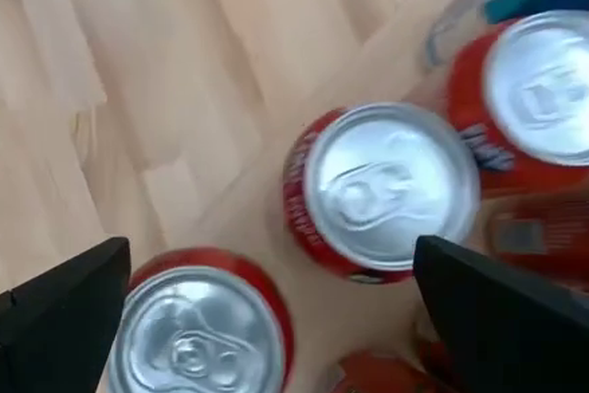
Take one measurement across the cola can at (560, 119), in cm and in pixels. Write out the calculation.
Actual span ≈ 5.7 cm
Edges: (518, 21), (586, 177)
Apparent span = √((586 - 518)² + (177 - 21)²) = 170 px
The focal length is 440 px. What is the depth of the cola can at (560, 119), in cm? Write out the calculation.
Distance from the camera = focal length × actual span / apparent span = 440 × 5.7 / 170 = 14.8 cm
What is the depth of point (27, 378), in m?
0.06
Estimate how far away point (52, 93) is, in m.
0.42
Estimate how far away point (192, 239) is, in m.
0.40
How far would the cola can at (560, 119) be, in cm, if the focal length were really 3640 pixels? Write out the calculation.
Distance from the camera = focal length × actual span / apparent span = 3640 × 5.7 / 170 = 122.0 cm
